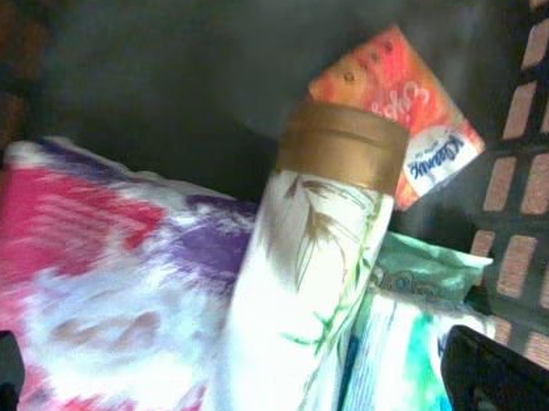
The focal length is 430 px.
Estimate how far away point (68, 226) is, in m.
0.164
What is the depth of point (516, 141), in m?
0.195
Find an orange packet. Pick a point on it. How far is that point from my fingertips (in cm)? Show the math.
Where the fingertips would meet: pixel (231, 352), depth ≈ 9.5 cm
Orange packet: pixel (381, 82), depth ≈ 19.6 cm
Forward = object depth - fingertip depth = 19.6 - 9.5 = 10.1 cm
Right of the fingertips ≈ 6.8 cm
Down from the fingertips ≈ -8.9 cm
Distance = √(forward² + right² + down²) = √(10.1² + 6.8² + (-8.9)²) = 15.1 cm
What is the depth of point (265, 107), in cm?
21.8
